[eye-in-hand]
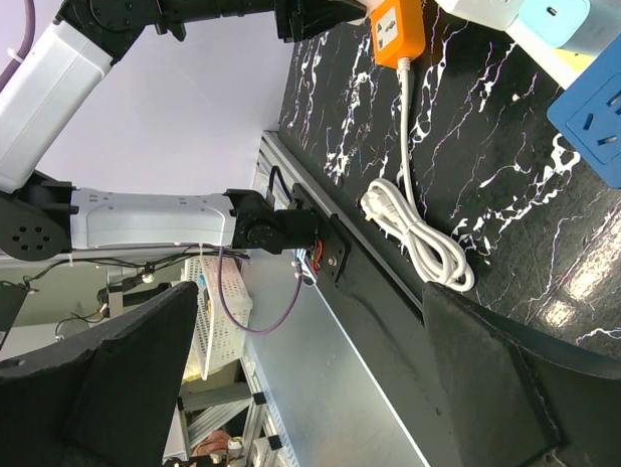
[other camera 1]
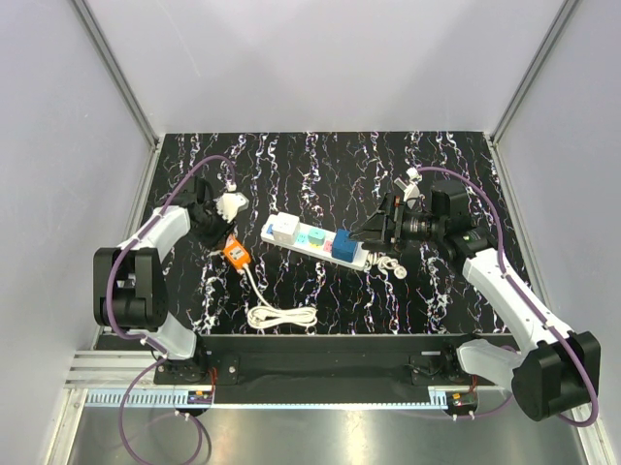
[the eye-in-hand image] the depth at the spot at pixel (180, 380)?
roughly 131mm
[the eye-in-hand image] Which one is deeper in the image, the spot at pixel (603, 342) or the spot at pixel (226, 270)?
the spot at pixel (226, 270)
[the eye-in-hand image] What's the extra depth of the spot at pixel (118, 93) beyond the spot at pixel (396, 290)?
roughly 228mm
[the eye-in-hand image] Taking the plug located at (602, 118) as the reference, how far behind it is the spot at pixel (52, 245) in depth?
roughly 238mm
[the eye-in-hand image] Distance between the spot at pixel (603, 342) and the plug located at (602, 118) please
roughly 167mm
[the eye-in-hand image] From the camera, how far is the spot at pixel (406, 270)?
roughly 459mm
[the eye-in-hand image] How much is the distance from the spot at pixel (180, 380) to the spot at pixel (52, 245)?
roughly 379mm
